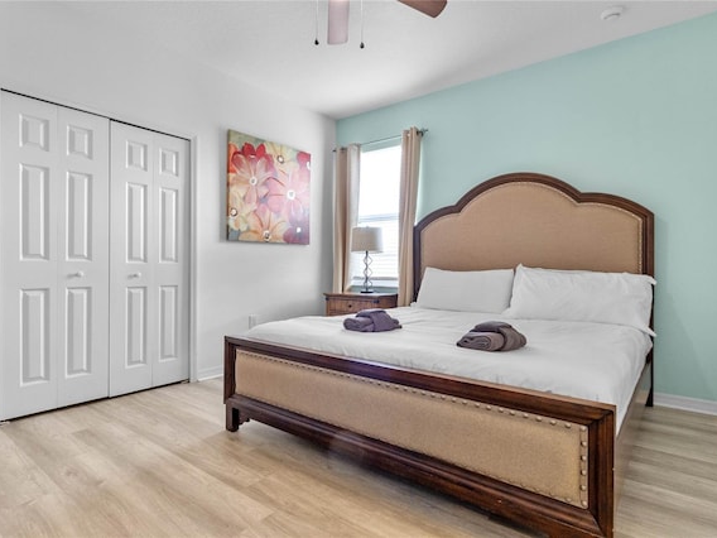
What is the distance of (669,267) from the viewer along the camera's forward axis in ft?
9.46

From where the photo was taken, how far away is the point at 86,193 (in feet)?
9.65

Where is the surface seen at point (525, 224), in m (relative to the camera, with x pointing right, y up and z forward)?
(1.37, 0.37, 3.41)

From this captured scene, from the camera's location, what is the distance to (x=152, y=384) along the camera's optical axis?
11.0 feet

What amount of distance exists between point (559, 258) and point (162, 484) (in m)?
2.96

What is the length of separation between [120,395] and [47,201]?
144 centimetres

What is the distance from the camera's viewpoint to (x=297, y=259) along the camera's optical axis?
449cm

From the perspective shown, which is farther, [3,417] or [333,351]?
[3,417]

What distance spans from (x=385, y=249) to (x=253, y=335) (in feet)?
7.45

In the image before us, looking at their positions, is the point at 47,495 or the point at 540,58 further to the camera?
the point at 540,58

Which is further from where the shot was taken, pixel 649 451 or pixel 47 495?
pixel 649 451

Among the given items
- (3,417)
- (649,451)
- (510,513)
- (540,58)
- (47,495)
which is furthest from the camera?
(540,58)

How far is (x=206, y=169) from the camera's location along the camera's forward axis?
3657mm

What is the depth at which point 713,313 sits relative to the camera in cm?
273

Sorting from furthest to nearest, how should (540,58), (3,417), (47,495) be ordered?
(540,58) → (3,417) → (47,495)

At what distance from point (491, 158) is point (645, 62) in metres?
1.26

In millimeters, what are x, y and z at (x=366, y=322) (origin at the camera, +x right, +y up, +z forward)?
(45, -285, 2236)

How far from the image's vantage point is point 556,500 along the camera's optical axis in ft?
4.53

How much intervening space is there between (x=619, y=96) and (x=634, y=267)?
127cm

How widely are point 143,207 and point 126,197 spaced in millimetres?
139

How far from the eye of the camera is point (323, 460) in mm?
2082

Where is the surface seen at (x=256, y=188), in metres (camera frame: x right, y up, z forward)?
(-0.96, 0.76, 4.01)

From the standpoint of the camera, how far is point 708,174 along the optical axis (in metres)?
2.74
